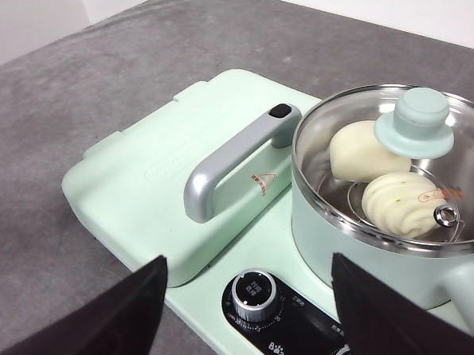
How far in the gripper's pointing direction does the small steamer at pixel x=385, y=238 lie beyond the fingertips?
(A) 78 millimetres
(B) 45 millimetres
A
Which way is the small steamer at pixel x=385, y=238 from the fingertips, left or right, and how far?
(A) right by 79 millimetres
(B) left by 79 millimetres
A
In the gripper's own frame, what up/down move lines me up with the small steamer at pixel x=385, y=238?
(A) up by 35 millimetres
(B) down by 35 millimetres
B
